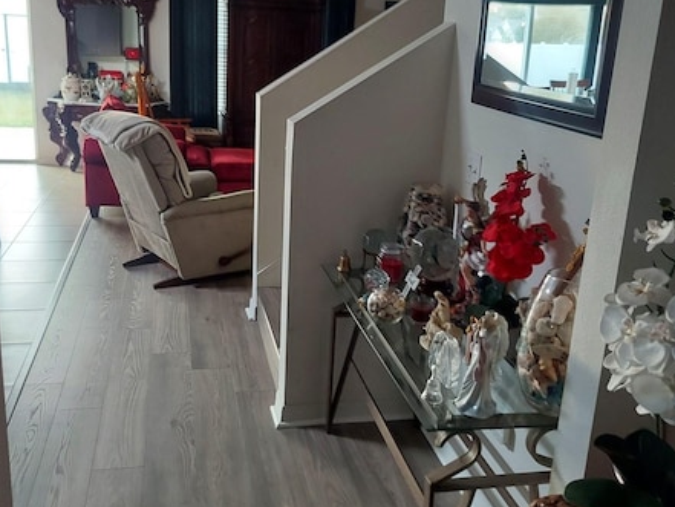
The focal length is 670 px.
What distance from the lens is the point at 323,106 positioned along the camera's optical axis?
2281 mm

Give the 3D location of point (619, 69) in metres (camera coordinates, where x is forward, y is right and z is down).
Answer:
(1.20, 0.50, -0.33)

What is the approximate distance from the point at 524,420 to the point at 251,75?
5563 millimetres

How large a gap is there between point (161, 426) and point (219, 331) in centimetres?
86

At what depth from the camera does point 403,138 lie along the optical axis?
2.43 metres

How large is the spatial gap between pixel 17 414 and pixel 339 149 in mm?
1588

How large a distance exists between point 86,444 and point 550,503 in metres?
1.73

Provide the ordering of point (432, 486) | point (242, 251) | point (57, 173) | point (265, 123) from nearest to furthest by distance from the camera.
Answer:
point (432, 486)
point (265, 123)
point (242, 251)
point (57, 173)

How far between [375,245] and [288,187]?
37cm

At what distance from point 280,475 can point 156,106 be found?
491cm

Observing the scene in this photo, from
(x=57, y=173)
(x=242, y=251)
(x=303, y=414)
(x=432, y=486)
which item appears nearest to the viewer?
(x=432, y=486)

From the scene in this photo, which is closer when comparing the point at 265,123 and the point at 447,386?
the point at 447,386

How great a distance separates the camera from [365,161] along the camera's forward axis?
7.89 ft

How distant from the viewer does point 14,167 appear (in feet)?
21.3

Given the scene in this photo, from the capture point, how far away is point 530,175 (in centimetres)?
178

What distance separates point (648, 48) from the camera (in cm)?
113

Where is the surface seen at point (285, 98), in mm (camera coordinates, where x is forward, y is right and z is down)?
(3376, -266, -788)

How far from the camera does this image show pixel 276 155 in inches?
134

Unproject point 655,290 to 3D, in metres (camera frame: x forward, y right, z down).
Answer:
(1.05, 0.48, 0.05)

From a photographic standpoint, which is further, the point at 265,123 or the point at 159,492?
the point at 265,123

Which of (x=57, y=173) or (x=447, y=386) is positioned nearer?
(x=447, y=386)

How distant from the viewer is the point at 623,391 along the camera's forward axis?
1.31 m

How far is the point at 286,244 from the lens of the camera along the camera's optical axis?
2437 mm
